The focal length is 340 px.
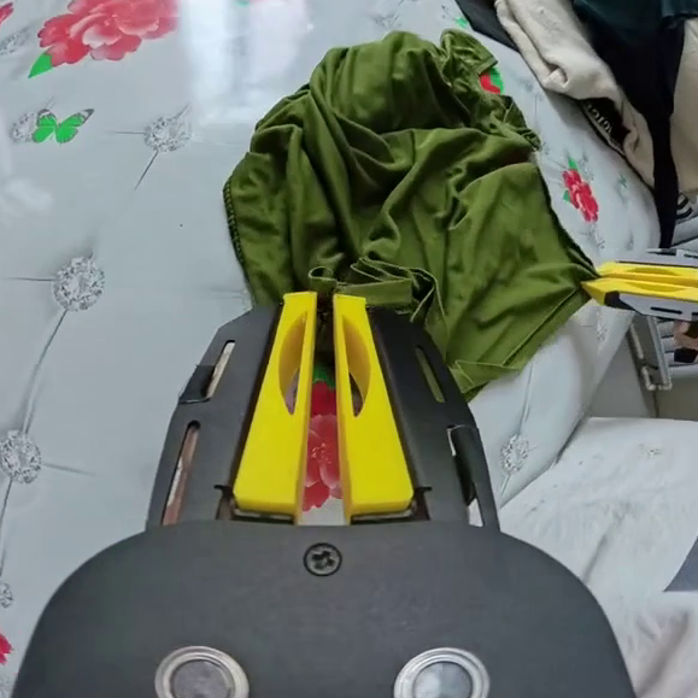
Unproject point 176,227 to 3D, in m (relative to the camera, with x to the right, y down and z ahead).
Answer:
(-0.108, -0.074, 0.186)

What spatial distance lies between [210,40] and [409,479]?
341mm

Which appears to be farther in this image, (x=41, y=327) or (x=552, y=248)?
(x=552, y=248)

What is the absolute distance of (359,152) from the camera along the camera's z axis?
21.0cm

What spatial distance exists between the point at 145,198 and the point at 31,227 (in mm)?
82

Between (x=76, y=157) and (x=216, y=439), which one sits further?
(x=76, y=157)

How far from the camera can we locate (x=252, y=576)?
48 millimetres

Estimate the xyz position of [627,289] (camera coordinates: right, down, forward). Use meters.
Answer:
(0.229, -0.039, 0.222)

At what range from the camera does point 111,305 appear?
0.170 m

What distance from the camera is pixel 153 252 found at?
0.180 meters

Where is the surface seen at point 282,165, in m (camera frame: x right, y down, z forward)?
(-0.043, -0.118, 0.196)

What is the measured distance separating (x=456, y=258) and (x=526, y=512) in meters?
0.215

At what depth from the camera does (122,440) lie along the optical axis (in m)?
0.167

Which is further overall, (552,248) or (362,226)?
(552,248)

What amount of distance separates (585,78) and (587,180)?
6.79 inches

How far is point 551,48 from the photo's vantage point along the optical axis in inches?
13.17

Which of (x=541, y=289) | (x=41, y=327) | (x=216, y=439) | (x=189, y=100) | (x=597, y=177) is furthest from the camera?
(x=597, y=177)

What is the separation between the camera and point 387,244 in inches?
8.93

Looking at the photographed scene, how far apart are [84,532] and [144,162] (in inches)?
9.48

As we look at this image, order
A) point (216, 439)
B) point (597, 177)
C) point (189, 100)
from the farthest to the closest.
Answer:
1. point (597, 177)
2. point (189, 100)
3. point (216, 439)

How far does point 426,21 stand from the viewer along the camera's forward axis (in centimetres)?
29.1

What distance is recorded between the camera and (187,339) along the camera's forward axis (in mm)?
186

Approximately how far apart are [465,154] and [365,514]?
0.292m
